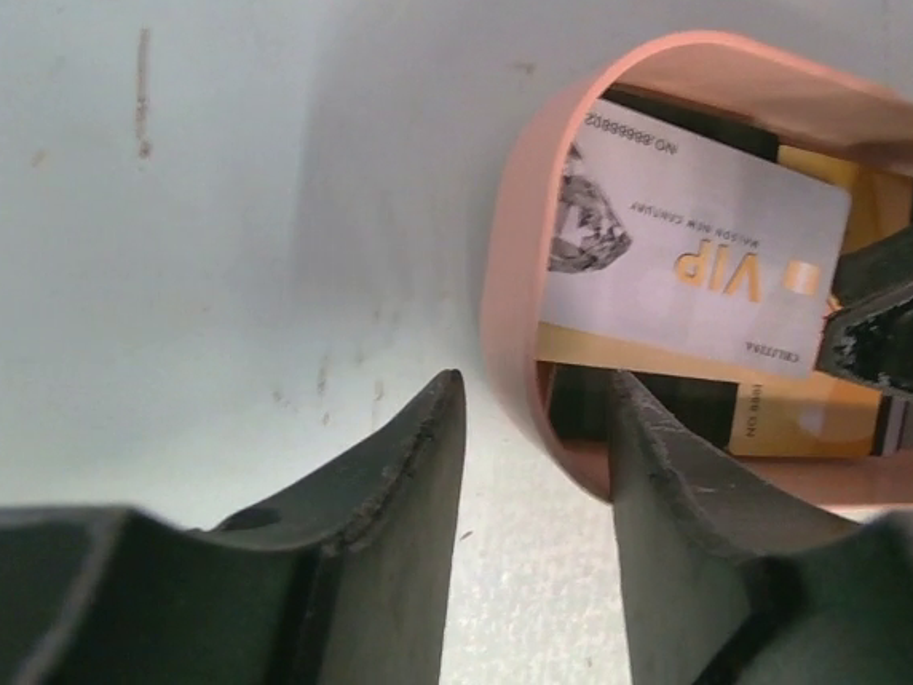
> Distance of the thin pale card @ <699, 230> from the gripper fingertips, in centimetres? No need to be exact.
6
